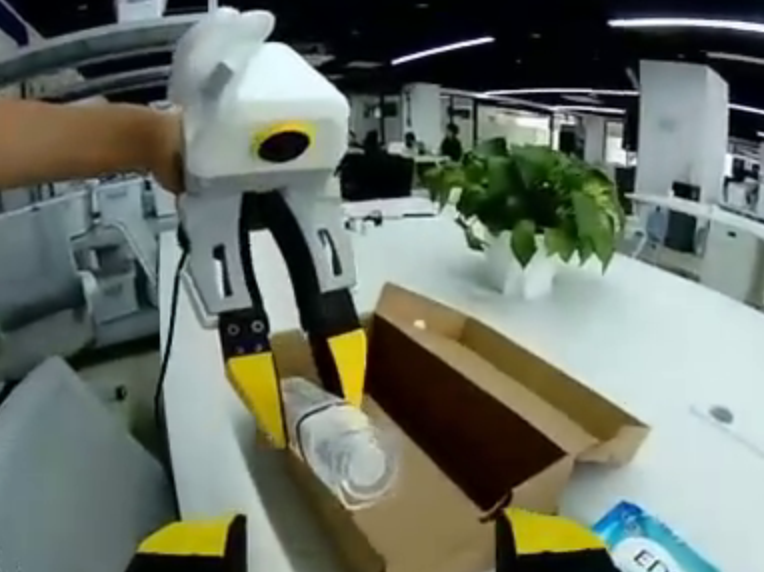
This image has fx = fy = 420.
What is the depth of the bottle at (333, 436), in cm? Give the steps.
Real size ~ 2.9 cm
Opposite edges: (307, 462), (361, 411)
Size in the image = sqrt((361 - 307)**2 + (462 - 411)**2) = 74 px
Depth = focal length * real size / size in the image = 420 * 2.9 / 74 = 16.5 cm
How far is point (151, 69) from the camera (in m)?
2.596
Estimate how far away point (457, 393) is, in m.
0.367
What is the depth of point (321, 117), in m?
0.157
